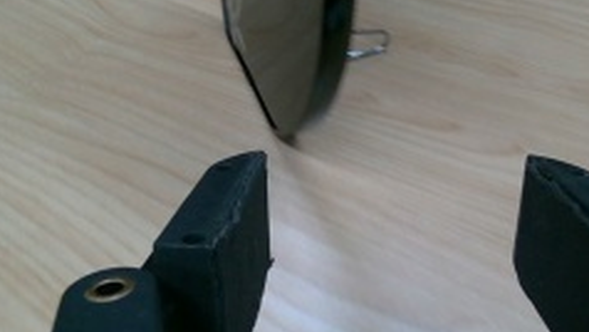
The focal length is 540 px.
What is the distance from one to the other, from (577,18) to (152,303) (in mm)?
341

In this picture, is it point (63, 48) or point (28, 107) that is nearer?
point (28, 107)

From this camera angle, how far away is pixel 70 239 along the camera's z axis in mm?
239

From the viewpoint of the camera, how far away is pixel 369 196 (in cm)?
23.8

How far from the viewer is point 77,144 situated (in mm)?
282

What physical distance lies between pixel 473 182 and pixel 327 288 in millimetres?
85

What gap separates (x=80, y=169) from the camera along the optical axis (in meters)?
0.269

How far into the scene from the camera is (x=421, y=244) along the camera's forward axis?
0.713ft

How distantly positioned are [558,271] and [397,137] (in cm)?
18.3

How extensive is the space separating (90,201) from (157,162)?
0.035 metres

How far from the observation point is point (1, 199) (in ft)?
0.854

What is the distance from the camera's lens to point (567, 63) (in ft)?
0.967

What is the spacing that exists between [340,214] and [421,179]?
0.042m

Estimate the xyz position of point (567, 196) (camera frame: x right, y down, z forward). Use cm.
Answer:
(4.4, 0.5, 8.3)

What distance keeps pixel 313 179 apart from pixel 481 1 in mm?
191

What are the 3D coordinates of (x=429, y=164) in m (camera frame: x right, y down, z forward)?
(0.064, -0.001, 0.249)

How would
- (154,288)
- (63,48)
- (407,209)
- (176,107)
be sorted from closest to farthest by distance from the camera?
(154,288) < (407,209) < (176,107) < (63,48)

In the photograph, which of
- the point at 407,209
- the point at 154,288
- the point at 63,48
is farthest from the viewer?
the point at 63,48

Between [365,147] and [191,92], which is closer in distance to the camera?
[365,147]

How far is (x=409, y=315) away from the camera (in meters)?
0.195

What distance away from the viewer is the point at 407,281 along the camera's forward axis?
0.677 feet

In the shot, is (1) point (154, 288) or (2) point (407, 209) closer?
(1) point (154, 288)

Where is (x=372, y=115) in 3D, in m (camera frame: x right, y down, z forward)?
(0.041, -0.026, 0.278)
